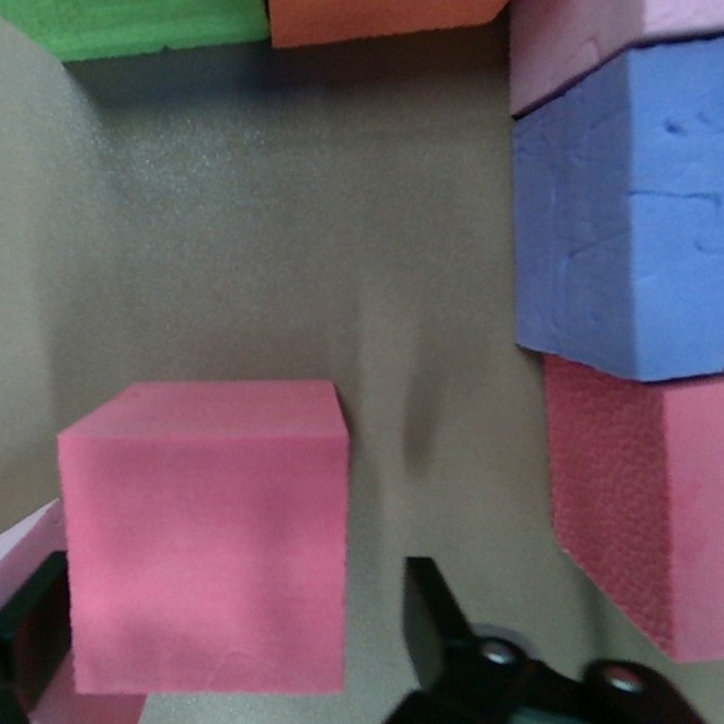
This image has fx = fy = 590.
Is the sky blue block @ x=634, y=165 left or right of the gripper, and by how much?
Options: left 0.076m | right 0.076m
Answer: right 0.076m
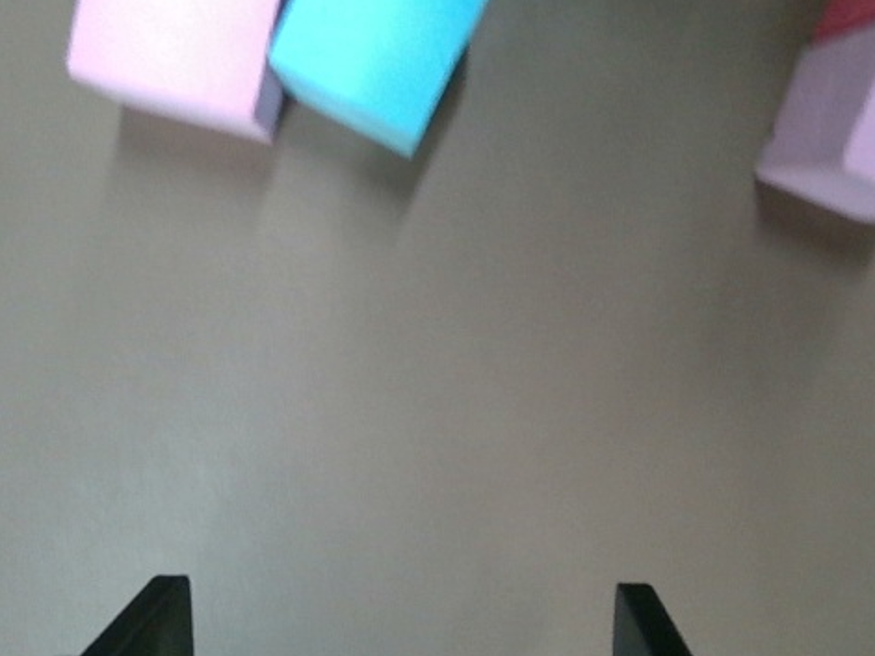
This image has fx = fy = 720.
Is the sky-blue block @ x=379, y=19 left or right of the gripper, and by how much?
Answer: left 0.014m
